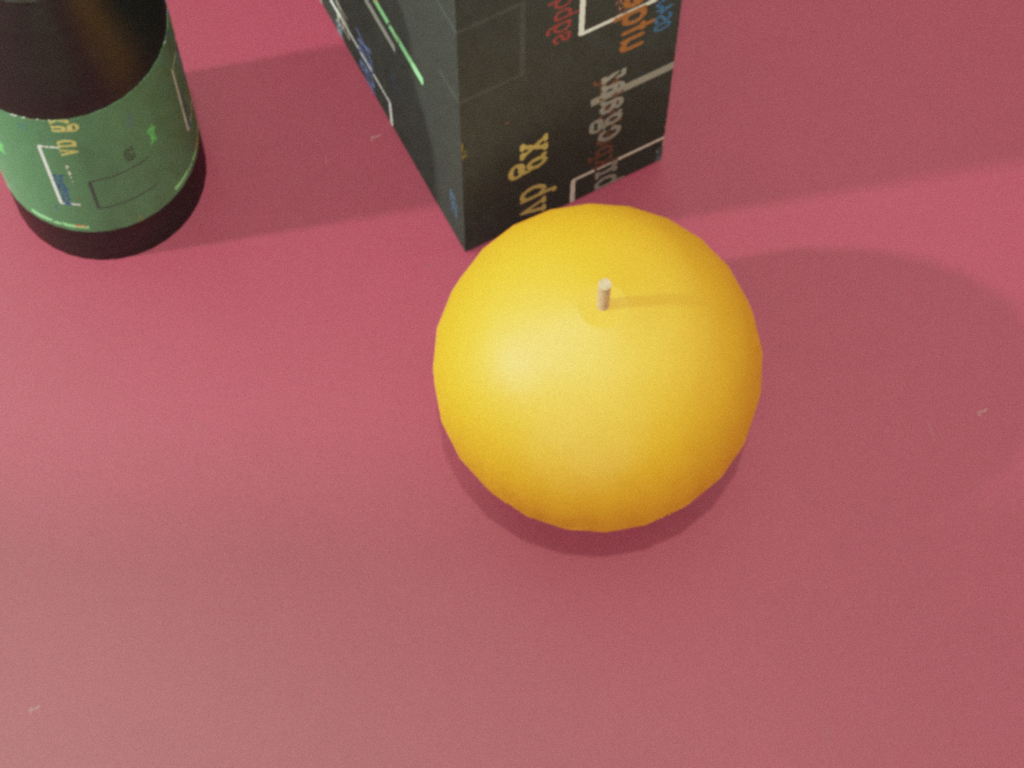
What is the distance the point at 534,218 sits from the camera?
0.48 metres

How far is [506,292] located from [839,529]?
99 millimetres

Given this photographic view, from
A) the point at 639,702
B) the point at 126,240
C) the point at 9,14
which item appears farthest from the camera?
the point at 126,240

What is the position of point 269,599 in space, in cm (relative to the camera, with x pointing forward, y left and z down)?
(50.4, 5.3, 4.7)

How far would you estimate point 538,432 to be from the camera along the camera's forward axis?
1.513ft

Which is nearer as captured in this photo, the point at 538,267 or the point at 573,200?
the point at 538,267

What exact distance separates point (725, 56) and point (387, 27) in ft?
0.31

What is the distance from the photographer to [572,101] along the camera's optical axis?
495 millimetres

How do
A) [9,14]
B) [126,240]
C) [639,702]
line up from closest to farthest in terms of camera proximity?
[9,14]
[639,702]
[126,240]

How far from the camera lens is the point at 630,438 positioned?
1.508ft

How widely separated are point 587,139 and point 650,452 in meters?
0.09

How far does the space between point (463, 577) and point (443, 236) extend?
8.3 centimetres

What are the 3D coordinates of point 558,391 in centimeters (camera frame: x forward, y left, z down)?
(45.8, -0.9, 0.1)

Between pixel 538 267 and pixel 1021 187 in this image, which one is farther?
pixel 1021 187

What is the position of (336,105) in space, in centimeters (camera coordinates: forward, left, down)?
(55.1, 4.2, -6.6)

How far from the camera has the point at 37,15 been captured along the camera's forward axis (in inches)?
17.73

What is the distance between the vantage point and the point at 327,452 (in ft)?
1.70

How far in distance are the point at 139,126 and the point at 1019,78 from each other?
0.21m

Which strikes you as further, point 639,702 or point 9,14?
point 639,702

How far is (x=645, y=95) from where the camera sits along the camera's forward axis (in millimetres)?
510

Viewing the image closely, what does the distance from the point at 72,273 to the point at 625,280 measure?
0.469 ft

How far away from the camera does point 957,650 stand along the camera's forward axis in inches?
19.68

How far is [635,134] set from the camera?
0.53 metres
